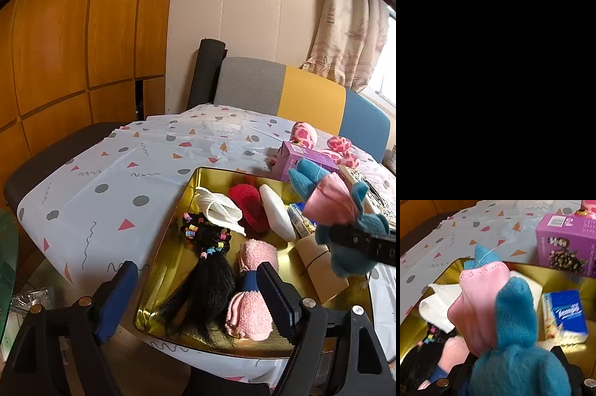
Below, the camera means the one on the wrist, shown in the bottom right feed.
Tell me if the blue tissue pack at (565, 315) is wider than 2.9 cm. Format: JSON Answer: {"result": true}
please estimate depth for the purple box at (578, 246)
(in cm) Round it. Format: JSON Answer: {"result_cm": 20}
